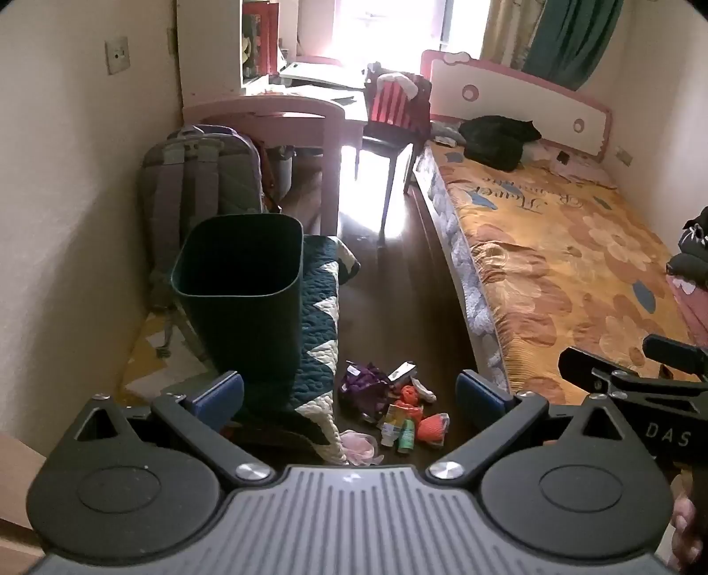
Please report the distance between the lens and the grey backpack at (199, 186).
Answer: Looks like 66.8 cm.
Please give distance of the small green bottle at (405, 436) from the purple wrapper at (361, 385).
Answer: They're about 21.1 cm apart.
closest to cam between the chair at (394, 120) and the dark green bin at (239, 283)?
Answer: Should be the dark green bin.
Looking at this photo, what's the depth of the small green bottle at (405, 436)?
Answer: 93.8 cm or so.
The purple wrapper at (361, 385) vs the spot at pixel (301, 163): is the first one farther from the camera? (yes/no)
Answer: No.
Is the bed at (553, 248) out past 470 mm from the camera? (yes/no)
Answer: Yes.
